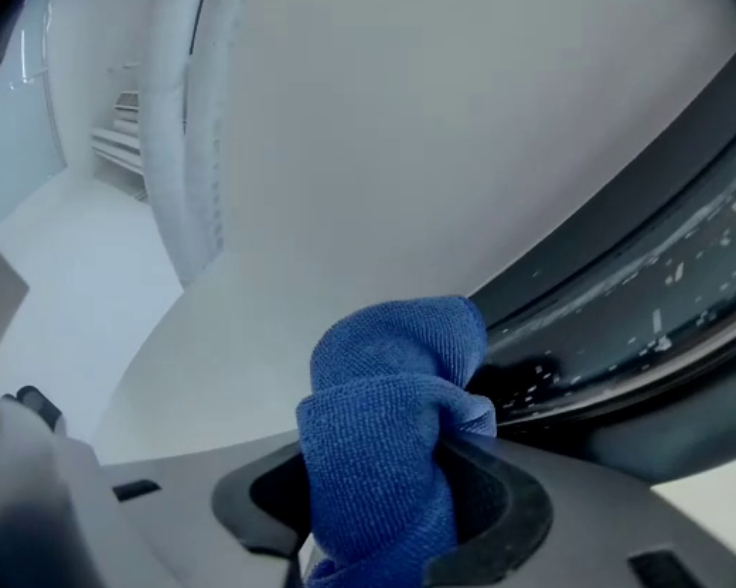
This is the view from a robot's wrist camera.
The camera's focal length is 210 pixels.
Operator: Please report the distance between the lens and the spot at pixel (472,229). In centimetres, please. Reply in plain English.
Robot: About 17.0 cm from the camera.
Operator: Depth of the bunched blue cloth @ (385,474) from the viewer? In centimetres, please. Reply in plain English.
Robot: About 4.8 cm from the camera.
Operator: Give the depth of the spot at pixel (280,250) relative to the camera. In centimetres, please. Reply in plain English.
Robot: Around 24.6 cm.
Operator: Depth estimate for the spot at pixel (196,296), please. In centimetres, please. Reply in plain English.
Robot: Approximately 23.8 cm.
Operator: What depth does the camera see the spot at pixel (547,185) at? In centimetres, please. Reply in plain English.
Robot: That's 12.3 cm.
Operator: Work out how far the spot at pixel (409,460) is from the camera's viewpoint. In centimetres, please. Reply in plain English.
Robot: 5.2 cm from the camera.
Operator: Estimate depth: the spot at pixel (252,274). In centimetres, please. Reply in plain English.
Robot: About 26.9 cm.
Operator: How far into the scene is the spot at pixel (405,324), counting from the camera? In centimetres, please. Reply in plain English.
Robot: The camera is 8.1 cm from the spot at pixel (405,324).
